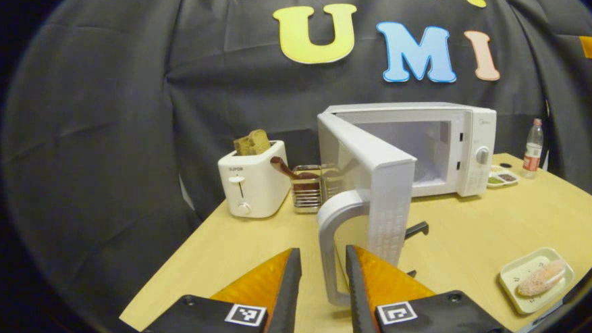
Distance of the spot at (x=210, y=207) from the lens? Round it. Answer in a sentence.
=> The distance from the camera to the spot at (x=210, y=207) is 101 centimetres.
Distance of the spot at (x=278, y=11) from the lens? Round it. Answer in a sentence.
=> The distance from the camera to the spot at (x=278, y=11) is 70 centimetres.
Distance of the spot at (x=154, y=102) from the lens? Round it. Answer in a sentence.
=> The distance from the camera to the spot at (x=154, y=102) is 71 centimetres.
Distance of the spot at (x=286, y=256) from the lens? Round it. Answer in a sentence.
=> The distance from the camera to the spot at (x=286, y=256) is 13 centimetres.
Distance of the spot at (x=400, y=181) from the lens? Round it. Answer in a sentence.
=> The distance from the camera to the spot at (x=400, y=181) is 12 centimetres.
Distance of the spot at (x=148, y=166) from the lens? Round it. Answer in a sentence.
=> The distance from the camera to the spot at (x=148, y=166) is 69 centimetres.
